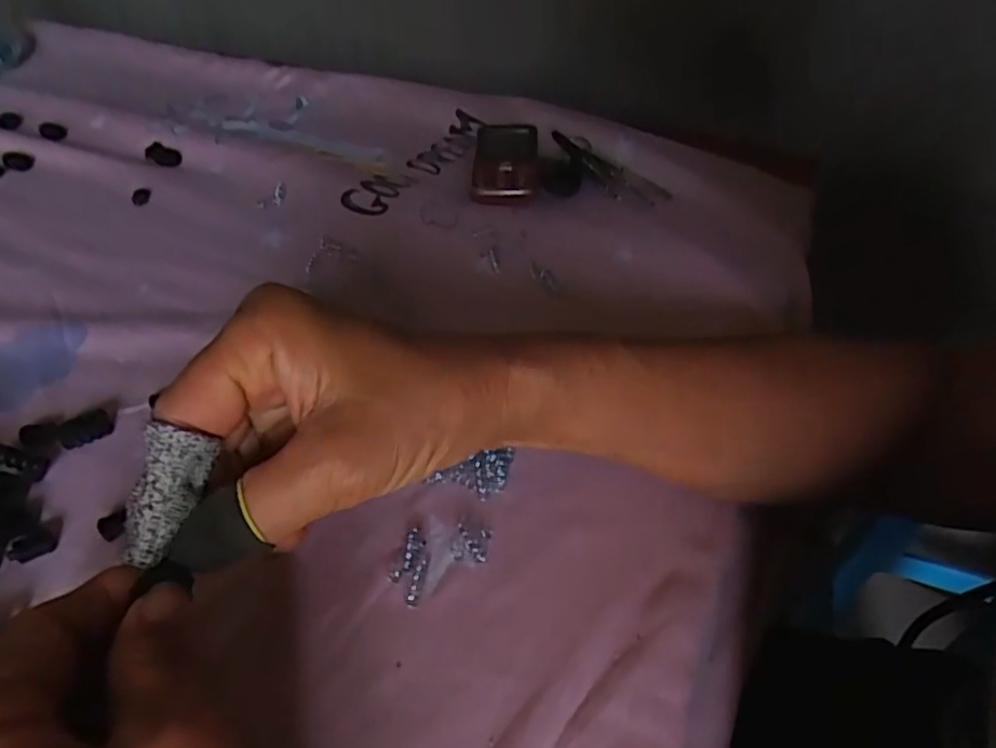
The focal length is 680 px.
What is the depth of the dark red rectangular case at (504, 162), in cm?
55.0
